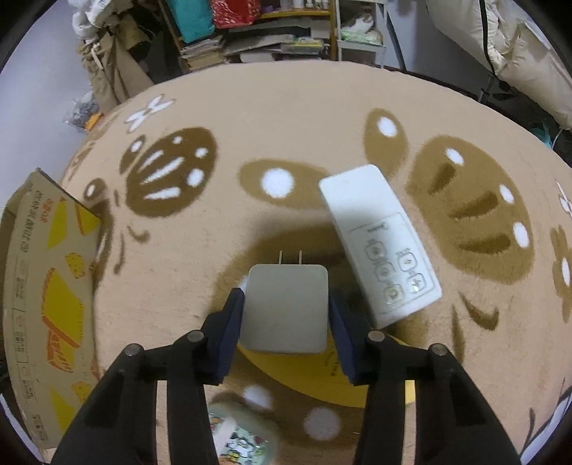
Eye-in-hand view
What's the camera's distance to point (133, 310)? Measure in inches. Number only.
5.7
How far is point (328, 270) from me, looking through this camera? Measure in inches. Number only.
5.6
Say the depth of point (251, 339). Measure in inches. Number only.
3.8
Determine whether point (302, 301) or point (344, 160) is closer to the camera.
point (302, 301)
